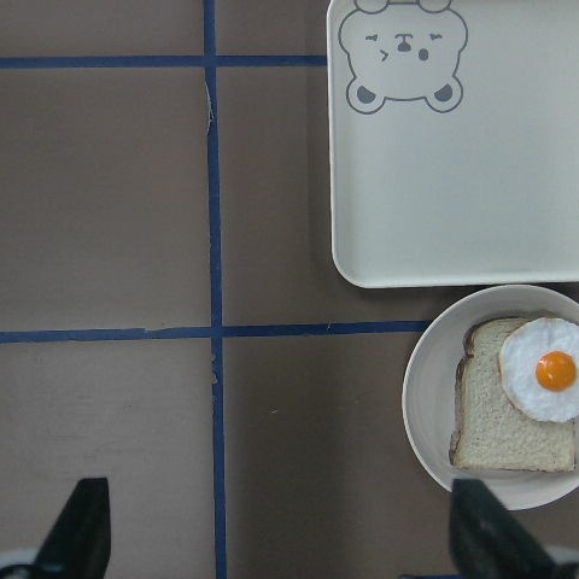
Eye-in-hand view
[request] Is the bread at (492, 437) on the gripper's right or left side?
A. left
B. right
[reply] B
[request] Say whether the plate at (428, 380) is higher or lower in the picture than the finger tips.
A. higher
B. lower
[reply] A
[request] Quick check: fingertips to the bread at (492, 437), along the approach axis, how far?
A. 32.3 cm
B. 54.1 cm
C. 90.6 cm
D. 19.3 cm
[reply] A
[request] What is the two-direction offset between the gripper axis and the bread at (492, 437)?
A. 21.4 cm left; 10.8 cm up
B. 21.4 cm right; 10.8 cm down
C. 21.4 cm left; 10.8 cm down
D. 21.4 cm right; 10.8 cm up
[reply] B
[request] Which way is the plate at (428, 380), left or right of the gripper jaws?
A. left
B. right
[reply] B
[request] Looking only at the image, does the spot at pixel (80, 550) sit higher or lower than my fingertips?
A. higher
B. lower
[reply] B
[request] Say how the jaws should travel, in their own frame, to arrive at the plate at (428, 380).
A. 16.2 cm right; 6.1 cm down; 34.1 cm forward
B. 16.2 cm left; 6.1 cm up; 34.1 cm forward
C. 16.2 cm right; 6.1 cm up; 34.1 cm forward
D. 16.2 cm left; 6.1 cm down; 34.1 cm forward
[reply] A
